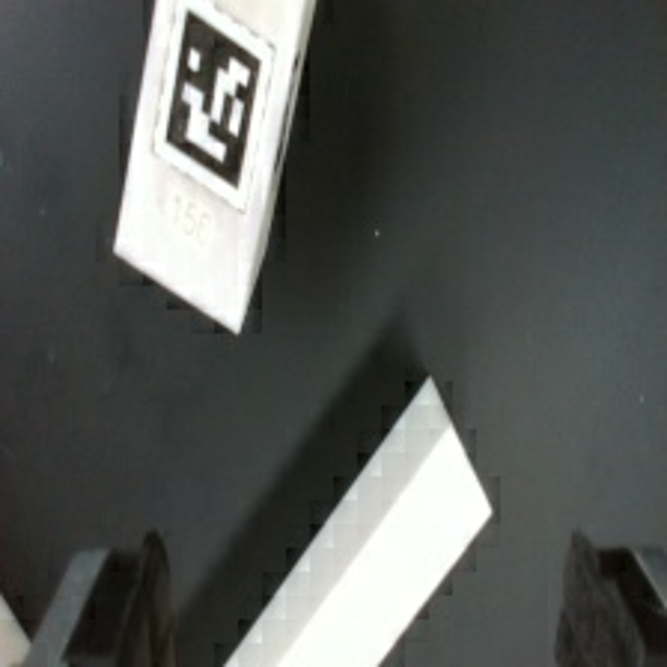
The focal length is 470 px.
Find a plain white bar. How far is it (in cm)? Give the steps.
Position in the image: (373, 537)
Endpoints: (325, 521), (430, 595)
Apparent span = √((430 - 325)² + (595 - 521)²) = 128 px
True span ≈ 4.2 cm
Distance from the camera = focal length × true span / apparent span = 470 × 4.2 / 128 = 15.4 cm
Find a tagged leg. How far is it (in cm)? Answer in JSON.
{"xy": [215, 150], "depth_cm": 12.5}
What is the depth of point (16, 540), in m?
0.17
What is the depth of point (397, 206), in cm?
16.1
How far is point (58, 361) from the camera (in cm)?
16.5
